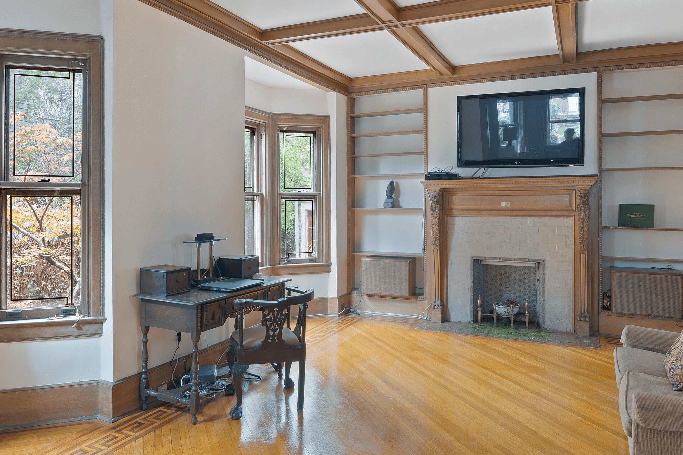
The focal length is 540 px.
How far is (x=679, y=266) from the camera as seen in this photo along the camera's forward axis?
220 inches

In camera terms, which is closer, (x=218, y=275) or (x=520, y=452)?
(x=520, y=452)

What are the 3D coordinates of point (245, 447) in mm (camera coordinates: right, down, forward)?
(-548, 1246, 3107)

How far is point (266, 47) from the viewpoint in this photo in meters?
5.00

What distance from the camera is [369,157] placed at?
6.89 m

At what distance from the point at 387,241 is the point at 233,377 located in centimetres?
364

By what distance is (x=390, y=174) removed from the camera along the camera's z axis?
266 inches

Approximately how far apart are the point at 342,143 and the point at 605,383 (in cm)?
390

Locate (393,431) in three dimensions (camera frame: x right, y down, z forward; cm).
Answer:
(31, 124, 336)

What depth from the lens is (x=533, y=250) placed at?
5.89 metres

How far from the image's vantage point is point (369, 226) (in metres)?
6.91

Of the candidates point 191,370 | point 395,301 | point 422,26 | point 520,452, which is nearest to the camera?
point 520,452

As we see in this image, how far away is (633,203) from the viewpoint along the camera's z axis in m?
5.72

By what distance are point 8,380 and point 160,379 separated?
940mm

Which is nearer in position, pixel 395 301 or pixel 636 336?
pixel 636 336

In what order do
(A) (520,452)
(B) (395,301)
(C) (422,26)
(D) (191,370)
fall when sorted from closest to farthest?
(A) (520,452) → (D) (191,370) → (C) (422,26) → (B) (395,301)

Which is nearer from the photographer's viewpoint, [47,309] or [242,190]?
[47,309]

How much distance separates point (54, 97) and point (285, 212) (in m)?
3.36

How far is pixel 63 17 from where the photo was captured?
3349 mm

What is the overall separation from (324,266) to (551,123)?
3.07m

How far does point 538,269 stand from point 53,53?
16.9ft

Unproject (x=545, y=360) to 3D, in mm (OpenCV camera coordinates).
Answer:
(1792, 1167, 4885)

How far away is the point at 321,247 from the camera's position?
6.72m
